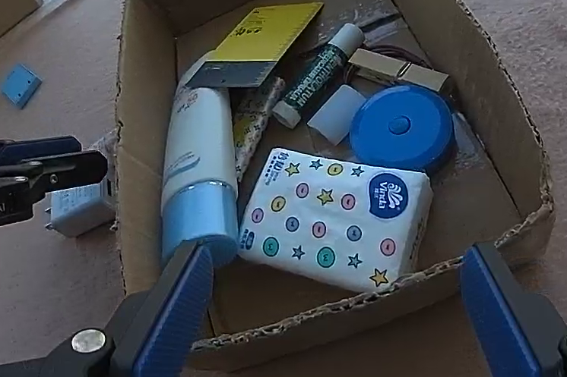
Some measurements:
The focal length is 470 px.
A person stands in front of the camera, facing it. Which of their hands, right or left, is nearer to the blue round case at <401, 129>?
left
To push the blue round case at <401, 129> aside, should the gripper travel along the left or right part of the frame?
right
